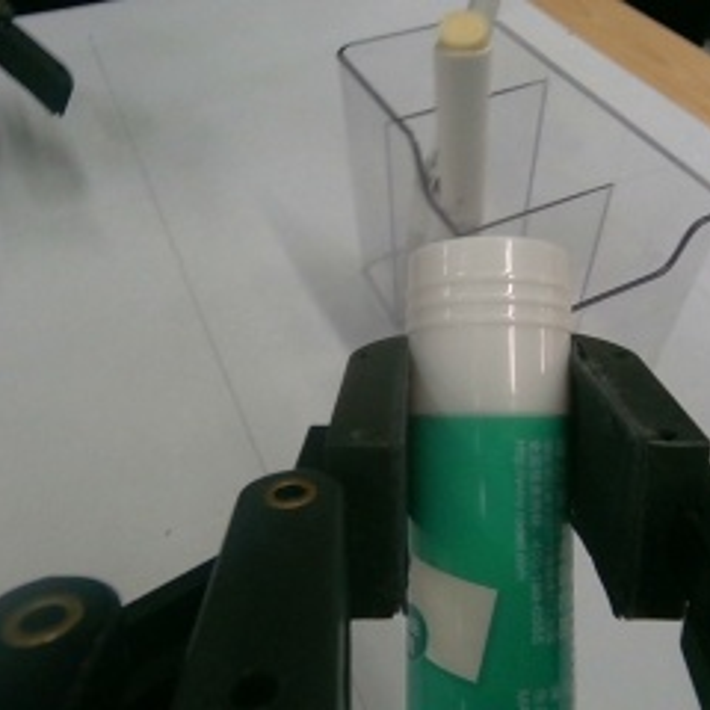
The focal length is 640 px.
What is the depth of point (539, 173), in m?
0.24
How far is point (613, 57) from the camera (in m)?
0.46
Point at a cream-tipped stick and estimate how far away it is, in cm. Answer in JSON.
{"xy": [462, 113], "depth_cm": 14.7}
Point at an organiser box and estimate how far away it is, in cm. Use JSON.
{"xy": [545, 178], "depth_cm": 23.7}
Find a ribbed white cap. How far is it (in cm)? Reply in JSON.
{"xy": [489, 329], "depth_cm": 9.4}
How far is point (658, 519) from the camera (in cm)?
7.3
